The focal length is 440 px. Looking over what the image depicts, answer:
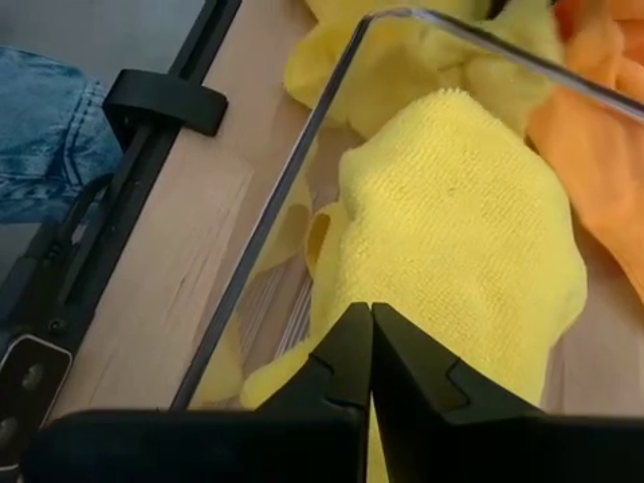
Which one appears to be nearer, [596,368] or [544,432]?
[544,432]

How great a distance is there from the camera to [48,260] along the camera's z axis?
0.544 feet

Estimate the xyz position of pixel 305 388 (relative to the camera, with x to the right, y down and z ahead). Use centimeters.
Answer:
(-0.2, 2.1, 6.3)

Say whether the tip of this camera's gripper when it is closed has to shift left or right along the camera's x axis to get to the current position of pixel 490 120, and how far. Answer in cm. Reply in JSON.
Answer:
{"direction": "right", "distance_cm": 5.1}

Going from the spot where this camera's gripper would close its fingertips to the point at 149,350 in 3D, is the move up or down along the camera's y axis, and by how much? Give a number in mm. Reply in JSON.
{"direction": "down", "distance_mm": 29}

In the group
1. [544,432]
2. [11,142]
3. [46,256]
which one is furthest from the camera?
[11,142]

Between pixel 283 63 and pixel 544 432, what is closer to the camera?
pixel 544 432

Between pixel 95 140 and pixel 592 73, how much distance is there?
385mm

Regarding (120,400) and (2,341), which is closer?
(2,341)

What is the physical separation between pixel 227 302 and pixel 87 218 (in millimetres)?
75

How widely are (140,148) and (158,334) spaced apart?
0.316 ft

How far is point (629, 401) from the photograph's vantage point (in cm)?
22.2

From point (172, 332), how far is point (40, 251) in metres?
0.062

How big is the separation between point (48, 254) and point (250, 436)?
0.164 meters

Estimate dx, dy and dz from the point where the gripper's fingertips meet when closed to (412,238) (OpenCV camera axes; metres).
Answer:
(0.017, -0.020, 0.038)

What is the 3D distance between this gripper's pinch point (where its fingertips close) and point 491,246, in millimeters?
69

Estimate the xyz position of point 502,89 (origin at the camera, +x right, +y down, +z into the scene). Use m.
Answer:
(0.092, -0.078, 0.218)

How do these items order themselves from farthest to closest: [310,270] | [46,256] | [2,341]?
[310,270] > [46,256] > [2,341]

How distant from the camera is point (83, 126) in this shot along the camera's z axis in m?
0.387

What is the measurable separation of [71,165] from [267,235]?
0.863 feet

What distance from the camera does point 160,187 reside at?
0.221m

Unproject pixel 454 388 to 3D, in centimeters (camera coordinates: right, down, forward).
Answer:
(2.0, 2.2, 6.3)

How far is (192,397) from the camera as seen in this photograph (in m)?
0.186

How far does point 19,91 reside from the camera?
388 mm

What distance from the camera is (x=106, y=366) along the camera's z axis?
18.5 cm

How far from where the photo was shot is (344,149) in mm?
246

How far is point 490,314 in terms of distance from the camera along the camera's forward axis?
15.1 centimetres
